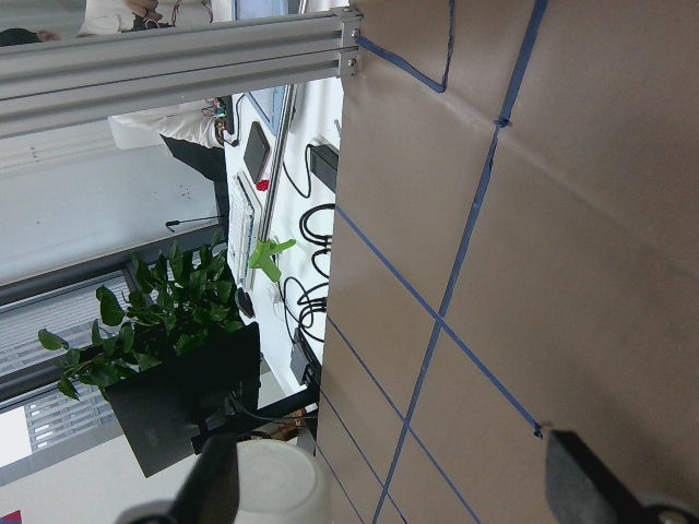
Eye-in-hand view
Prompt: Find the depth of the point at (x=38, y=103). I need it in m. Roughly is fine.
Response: approx. 0.41 m

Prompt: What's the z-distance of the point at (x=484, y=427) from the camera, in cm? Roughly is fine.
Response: approx. 58 cm

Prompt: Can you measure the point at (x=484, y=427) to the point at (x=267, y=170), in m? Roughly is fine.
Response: approx. 0.75 m

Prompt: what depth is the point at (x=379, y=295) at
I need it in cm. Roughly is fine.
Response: approx. 69 cm

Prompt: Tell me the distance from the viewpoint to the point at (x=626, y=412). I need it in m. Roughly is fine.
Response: approx. 0.40 m

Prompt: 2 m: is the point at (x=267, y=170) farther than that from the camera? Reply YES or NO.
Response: NO

